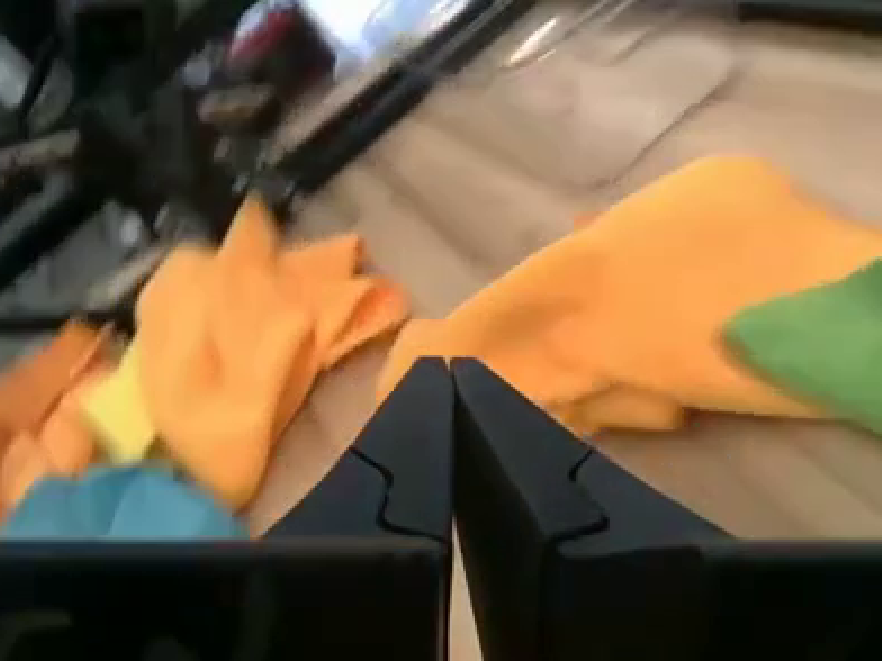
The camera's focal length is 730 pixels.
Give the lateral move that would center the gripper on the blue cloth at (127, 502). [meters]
left by 0.165

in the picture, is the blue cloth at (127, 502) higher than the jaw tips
no

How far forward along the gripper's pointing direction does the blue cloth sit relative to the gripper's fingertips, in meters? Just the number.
0.249

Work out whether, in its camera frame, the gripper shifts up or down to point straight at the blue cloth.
down

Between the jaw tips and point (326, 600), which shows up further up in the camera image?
the jaw tips

